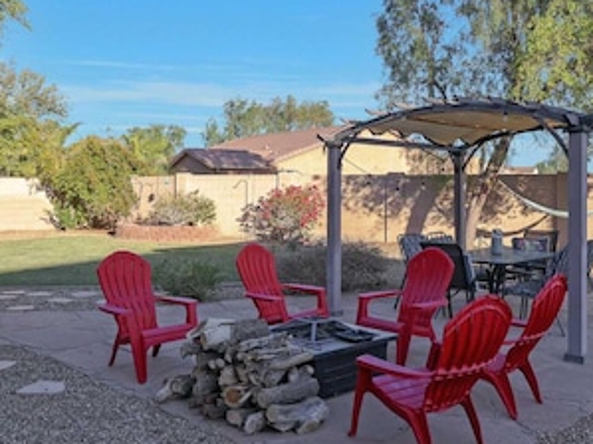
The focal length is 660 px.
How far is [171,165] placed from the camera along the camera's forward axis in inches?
1171

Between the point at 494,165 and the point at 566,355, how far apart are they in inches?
320

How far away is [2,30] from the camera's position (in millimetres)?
19559

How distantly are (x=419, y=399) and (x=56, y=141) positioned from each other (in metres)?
18.7

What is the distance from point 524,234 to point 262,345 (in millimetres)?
7132

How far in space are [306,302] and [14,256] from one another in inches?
292

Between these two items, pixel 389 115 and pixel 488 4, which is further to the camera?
pixel 488 4

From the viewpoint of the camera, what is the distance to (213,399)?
152 inches

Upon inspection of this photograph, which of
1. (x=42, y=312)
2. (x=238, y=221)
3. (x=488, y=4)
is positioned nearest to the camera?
(x=42, y=312)

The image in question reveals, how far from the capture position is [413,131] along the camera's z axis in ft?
23.1

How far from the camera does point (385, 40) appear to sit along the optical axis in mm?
12831

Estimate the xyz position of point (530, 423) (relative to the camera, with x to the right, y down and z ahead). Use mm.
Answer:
(1312, 1121, 3758)

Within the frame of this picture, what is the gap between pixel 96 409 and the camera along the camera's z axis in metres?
3.98

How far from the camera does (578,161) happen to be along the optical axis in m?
4.94

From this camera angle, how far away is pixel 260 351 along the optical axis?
12.1 feet

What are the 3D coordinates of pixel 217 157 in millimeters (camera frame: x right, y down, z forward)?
(-3312, -2720, 27357)

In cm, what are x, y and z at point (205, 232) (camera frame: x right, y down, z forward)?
(-225, 25, 1631)

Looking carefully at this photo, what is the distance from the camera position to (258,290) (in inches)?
215

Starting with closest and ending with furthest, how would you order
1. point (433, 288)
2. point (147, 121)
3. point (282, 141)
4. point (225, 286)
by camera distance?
point (433, 288)
point (225, 286)
point (282, 141)
point (147, 121)

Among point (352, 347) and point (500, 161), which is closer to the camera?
point (352, 347)

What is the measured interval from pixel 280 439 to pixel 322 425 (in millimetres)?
289

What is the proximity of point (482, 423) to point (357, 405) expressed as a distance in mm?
771

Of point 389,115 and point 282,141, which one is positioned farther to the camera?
point 282,141
